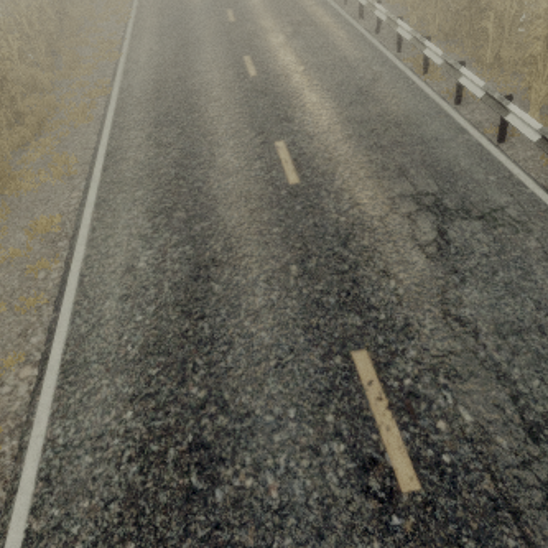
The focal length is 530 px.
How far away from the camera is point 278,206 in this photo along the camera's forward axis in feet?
28.2

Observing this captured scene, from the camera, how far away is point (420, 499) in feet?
14.5

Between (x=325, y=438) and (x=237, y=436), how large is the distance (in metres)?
0.88

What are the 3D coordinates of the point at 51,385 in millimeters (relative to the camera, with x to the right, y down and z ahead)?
(-2631, 1346, 6201)

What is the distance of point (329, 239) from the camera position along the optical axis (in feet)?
25.3

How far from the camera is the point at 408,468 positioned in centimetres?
466

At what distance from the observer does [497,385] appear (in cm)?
529

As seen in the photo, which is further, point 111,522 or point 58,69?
point 58,69

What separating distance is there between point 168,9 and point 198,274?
1744 cm

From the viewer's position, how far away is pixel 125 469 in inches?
200

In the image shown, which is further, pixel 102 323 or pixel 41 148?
pixel 41 148

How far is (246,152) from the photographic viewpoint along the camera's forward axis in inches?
407

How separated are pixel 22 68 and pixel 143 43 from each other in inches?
154

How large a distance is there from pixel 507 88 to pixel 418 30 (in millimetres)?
5340

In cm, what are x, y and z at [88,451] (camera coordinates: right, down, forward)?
(-192, 185, 534)

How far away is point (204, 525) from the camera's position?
449 centimetres

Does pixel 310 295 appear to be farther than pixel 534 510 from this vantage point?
Yes

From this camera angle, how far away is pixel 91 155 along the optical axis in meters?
11.7

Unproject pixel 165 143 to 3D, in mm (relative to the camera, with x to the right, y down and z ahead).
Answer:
(-2239, -2644, 11216)

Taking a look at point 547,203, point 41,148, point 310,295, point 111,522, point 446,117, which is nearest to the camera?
point 111,522

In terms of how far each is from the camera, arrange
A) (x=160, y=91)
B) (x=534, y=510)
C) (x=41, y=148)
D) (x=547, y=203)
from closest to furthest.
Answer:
(x=534, y=510) → (x=547, y=203) → (x=41, y=148) → (x=160, y=91)

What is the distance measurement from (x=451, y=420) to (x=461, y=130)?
6931 millimetres

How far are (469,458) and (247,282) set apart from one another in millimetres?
3633
